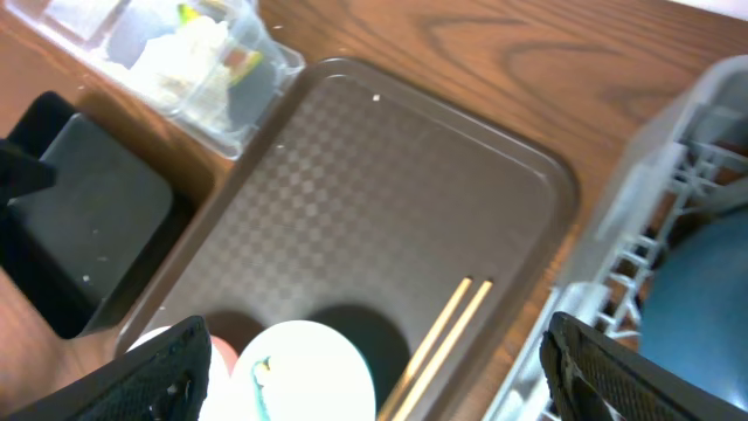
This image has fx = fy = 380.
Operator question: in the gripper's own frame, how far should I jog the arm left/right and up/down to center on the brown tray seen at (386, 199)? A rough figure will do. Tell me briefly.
Shift 1 cm right and 7 cm down.
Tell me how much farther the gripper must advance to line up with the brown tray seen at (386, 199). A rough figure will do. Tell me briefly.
The brown tray seen at (386, 199): 26 cm.
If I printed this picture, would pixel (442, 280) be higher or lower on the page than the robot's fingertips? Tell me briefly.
In the picture, pixel (442, 280) appears higher than the robot's fingertips.
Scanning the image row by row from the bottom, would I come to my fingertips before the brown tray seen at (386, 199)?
Yes.
